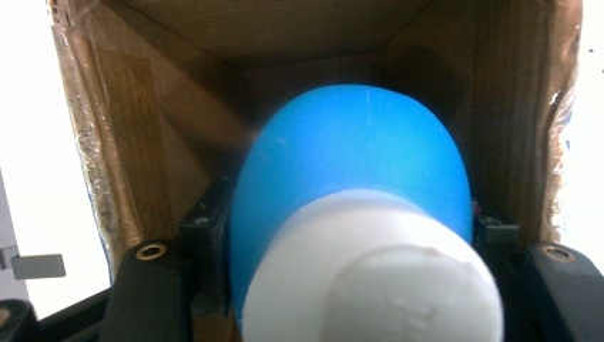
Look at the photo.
Give me the direct distance from the white cap at (378, 278) to point (108, 113). In inches, please.
I'd say 2.5 in.
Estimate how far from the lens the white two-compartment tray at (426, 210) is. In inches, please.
I can't find the white two-compartment tray in this picture.
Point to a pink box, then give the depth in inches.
I don't see any pink box in this image.
